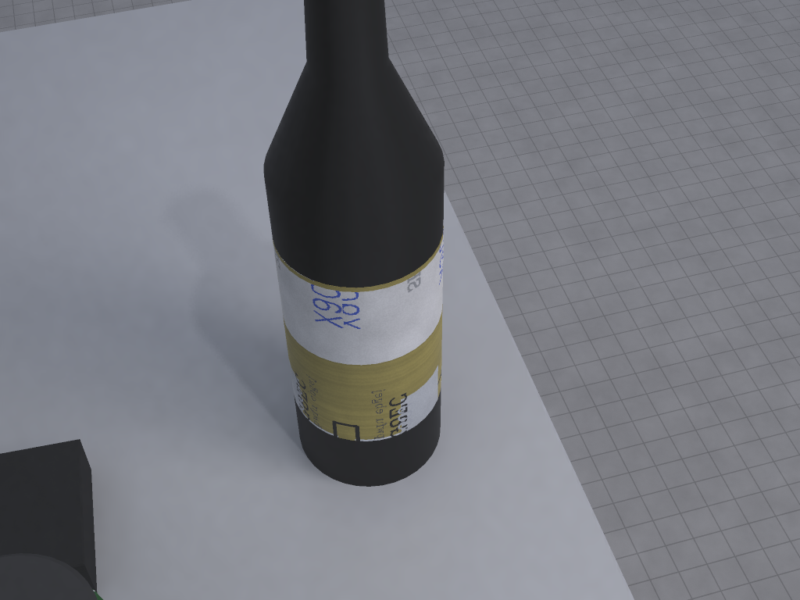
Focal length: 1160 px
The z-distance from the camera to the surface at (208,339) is sixty-seven centimetres.
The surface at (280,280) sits fifty-two centimetres from the camera.
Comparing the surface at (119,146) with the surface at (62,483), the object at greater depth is the surface at (119,146).
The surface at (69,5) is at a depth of two hundred sixteen centimetres.
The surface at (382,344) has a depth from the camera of fifty-two centimetres.
